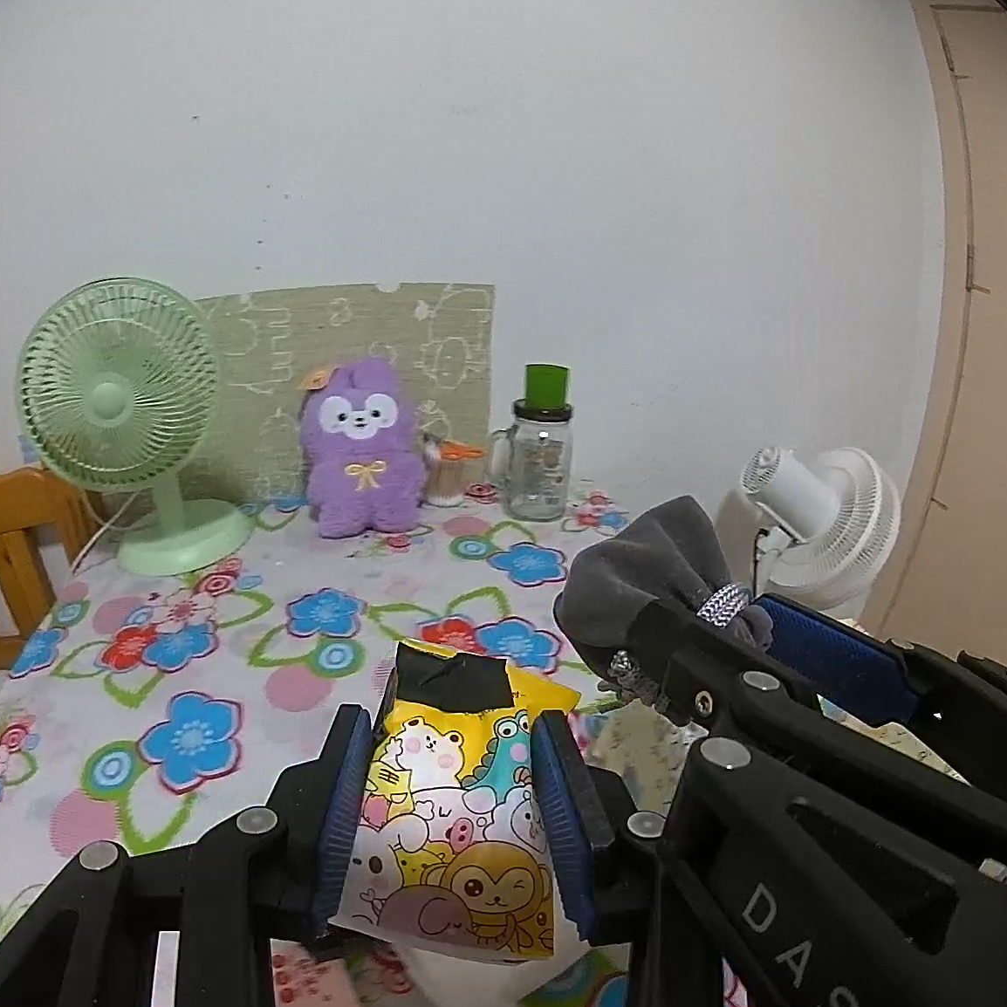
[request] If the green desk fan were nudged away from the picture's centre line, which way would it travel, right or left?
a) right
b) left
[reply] b
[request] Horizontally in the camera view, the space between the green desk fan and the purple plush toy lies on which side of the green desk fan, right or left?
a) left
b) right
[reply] b
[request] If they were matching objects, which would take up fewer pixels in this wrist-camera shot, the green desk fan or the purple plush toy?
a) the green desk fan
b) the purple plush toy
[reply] b
